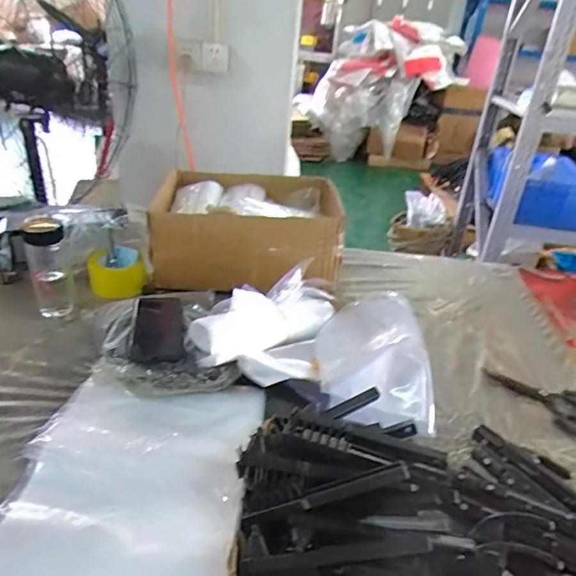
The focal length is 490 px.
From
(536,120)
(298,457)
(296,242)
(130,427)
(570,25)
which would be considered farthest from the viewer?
(536,120)

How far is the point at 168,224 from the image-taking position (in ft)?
3.201

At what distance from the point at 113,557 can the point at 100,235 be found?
0.690m

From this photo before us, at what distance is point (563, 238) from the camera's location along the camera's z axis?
2477mm

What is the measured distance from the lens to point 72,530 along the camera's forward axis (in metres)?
0.539

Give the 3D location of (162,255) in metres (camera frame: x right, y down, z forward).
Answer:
(-0.257, -0.067, 0.994)

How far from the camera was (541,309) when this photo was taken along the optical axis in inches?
44.13

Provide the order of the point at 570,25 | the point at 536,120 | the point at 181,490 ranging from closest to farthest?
the point at 181,490
the point at 570,25
the point at 536,120

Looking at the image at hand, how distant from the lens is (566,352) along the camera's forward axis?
0.974 m

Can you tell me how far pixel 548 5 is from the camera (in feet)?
7.411

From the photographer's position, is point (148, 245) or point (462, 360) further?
point (148, 245)

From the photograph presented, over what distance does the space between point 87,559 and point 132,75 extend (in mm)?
1766

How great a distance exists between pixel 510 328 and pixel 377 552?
0.703 meters

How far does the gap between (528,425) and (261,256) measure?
57.2 centimetres

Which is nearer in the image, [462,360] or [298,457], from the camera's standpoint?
[298,457]

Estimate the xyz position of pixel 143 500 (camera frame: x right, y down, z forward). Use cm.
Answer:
(-17.1, 25.1, 57.5)

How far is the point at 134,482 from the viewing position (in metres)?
0.589

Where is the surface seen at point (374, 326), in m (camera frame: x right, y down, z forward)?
(0.158, 0.071, 0.887)

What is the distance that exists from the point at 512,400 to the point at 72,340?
75.6cm

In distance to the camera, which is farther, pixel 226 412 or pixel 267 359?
pixel 267 359

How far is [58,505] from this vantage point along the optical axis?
0.555m

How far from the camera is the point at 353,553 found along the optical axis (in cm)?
46.3

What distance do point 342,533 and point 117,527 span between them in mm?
260
